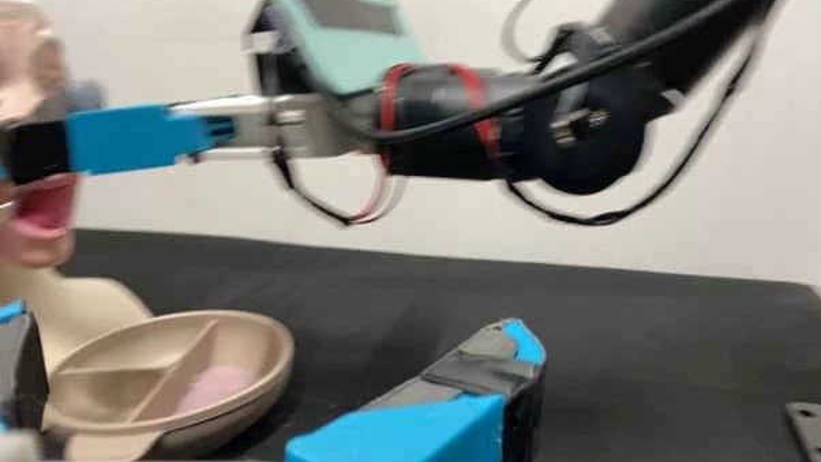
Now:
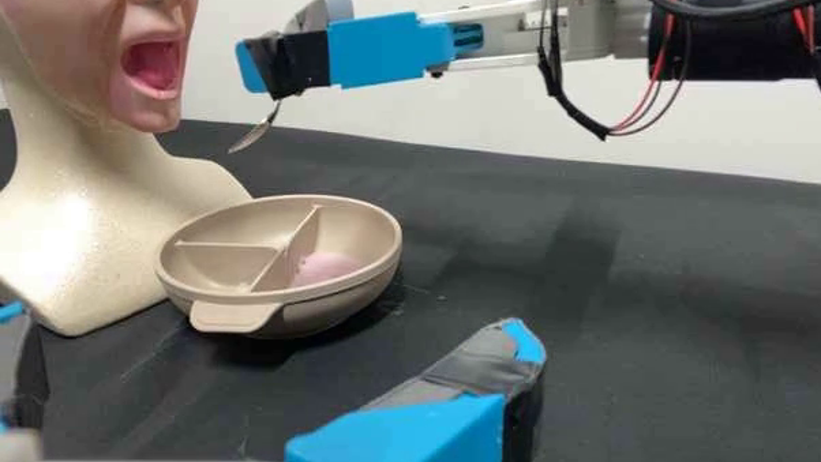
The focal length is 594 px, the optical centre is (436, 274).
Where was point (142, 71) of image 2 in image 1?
[28, 214]
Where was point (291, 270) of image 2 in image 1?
[179, 392]
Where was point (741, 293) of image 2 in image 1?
[601, 386]
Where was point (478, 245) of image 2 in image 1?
[370, 351]
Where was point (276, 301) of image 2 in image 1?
[158, 430]
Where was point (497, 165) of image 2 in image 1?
[395, 267]
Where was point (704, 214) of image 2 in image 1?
[576, 310]
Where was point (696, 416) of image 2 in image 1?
out of view
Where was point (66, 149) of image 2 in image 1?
out of view
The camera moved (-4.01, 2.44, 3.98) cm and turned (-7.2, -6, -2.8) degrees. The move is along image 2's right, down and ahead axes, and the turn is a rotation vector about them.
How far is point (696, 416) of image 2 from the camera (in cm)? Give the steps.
Same point in image 1: out of view, so can't triangulate
Estimated depth ≈ 33.4 cm
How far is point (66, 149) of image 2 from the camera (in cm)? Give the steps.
Same point in image 1: out of view, so can't triangulate
Estimated depth ≈ 43.0 cm
